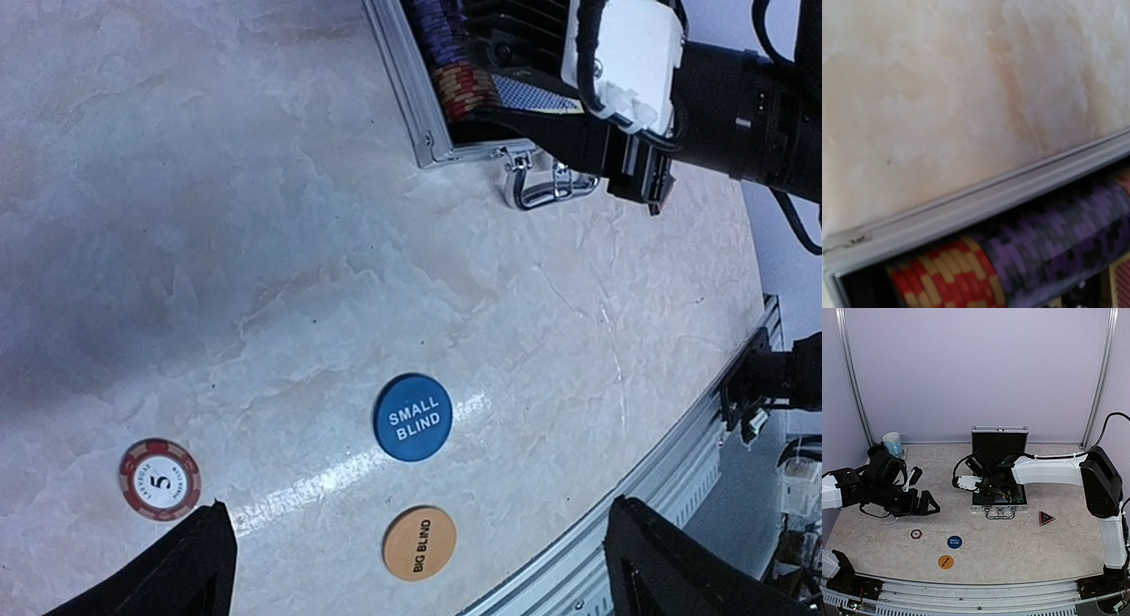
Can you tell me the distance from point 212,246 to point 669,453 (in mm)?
429

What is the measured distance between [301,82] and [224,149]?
60mm

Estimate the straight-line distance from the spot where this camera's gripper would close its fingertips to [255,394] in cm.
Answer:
13.6

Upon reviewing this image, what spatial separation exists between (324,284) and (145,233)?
0.304ft

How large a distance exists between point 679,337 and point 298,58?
16.19 inches

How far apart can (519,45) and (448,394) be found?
194 mm

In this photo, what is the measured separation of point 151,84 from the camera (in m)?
0.184

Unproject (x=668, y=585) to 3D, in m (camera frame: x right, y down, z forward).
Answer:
(0.047, 0.051, 0.064)

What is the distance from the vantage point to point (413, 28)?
0.229m

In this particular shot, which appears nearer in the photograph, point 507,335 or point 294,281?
point 294,281

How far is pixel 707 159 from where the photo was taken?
0.156m

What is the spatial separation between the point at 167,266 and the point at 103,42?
13.0 centimetres

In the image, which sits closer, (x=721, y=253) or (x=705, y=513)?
(x=705, y=513)

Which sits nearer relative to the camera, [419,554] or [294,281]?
[294,281]

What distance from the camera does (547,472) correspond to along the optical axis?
296 mm

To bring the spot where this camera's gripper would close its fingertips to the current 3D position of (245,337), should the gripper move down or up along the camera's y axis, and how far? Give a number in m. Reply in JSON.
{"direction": "up", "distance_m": 0.037}

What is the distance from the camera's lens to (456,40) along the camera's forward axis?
225 mm

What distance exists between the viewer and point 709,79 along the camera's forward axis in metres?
0.134

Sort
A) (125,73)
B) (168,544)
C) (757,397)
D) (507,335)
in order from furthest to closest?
(757,397) → (507,335) → (125,73) → (168,544)

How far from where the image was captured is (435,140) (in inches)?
9.33

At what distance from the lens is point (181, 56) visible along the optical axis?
7.54 inches

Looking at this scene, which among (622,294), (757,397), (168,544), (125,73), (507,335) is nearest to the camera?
(168,544)

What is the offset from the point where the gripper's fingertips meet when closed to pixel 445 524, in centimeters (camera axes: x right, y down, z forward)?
(1.8, 7.9, 15.8)

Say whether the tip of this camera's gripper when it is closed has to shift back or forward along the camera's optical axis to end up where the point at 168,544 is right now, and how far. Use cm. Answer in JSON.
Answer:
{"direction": "back", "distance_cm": 2.3}

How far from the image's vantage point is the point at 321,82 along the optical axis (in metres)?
0.231

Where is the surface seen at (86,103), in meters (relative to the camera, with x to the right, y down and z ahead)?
(-0.161, -0.101, 0.167)

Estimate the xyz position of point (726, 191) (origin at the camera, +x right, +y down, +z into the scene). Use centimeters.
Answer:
(42.3, -15.8, 49.7)
